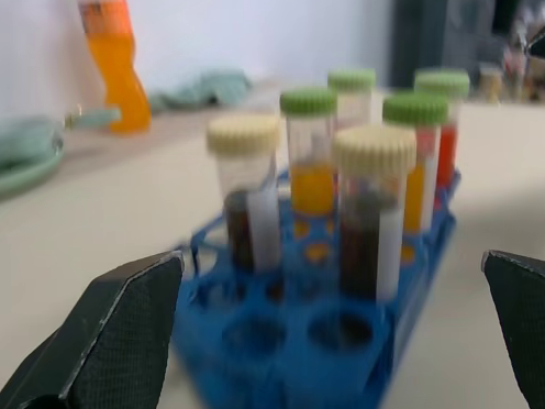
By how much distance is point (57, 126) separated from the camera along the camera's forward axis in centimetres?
54.8

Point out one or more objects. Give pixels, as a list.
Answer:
- rack [303, 404]

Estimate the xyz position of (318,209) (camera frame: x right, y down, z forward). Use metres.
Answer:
(0.029, 0.003, 0.272)

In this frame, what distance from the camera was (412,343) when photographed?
224 mm

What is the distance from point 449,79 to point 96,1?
1.655ft

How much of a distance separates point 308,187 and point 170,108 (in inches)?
22.28

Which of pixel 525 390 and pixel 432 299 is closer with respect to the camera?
pixel 525 390

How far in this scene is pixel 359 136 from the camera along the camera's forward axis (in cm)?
17.3

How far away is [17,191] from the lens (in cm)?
48.3

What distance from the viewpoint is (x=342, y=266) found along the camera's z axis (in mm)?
195

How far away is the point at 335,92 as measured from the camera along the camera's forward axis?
251 millimetres

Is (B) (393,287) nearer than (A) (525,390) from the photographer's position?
No

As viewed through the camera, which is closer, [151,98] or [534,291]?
[534,291]

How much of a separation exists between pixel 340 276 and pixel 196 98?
0.626 metres

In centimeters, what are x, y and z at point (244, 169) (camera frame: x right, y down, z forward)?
(-1.2, -1.6, 19.8)

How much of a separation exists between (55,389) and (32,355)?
1.4 centimetres

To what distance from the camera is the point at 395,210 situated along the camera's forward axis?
0.175m

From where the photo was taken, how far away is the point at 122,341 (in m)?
0.070
